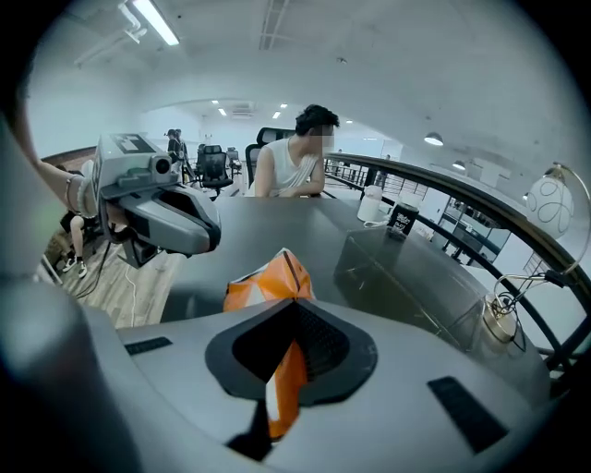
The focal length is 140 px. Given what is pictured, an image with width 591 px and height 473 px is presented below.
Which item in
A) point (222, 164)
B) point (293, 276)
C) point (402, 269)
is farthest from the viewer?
point (222, 164)

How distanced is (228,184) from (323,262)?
8.513 feet

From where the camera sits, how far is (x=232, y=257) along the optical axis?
265 millimetres

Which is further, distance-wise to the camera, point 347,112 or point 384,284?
point 347,112

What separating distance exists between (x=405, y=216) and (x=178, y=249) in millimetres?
509

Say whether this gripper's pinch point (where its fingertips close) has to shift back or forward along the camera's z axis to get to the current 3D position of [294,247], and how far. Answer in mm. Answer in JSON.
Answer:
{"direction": "forward", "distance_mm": 216}

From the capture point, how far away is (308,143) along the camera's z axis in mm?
703

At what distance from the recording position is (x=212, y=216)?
4.85 inches

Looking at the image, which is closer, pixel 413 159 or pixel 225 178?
pixel 225 178

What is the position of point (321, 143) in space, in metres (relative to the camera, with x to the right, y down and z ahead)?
(0.138, -0.518, 0.712)

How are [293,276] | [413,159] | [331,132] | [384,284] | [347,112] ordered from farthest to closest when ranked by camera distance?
[413,159], [347,112], [331,132], [384,284], [293,276]

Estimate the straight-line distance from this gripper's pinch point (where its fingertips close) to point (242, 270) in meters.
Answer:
0.164

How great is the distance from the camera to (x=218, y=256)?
261 millimetres

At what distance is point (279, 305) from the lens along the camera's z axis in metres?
0.097

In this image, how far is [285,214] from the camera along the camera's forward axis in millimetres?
475

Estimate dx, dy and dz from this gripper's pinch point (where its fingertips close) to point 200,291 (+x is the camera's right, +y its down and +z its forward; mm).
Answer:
(-145, 37, 80)

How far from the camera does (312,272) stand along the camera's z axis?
260 millimetres

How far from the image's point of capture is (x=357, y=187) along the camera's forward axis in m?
0.994

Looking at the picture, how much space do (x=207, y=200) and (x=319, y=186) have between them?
2.681 ft

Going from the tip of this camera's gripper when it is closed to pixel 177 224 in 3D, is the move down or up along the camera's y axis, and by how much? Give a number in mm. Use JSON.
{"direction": "up", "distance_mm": 61}

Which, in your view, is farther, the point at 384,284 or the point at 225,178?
the point at 225,178

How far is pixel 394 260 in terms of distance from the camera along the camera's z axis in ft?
1.049

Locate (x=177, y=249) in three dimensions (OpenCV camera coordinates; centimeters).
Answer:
(-9.9, 1.3, 9.5)

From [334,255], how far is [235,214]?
335 millimetres

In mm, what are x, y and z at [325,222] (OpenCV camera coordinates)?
(93, -40, 458)

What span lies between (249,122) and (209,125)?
160.7 centimetres

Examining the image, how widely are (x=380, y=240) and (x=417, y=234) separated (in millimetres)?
261
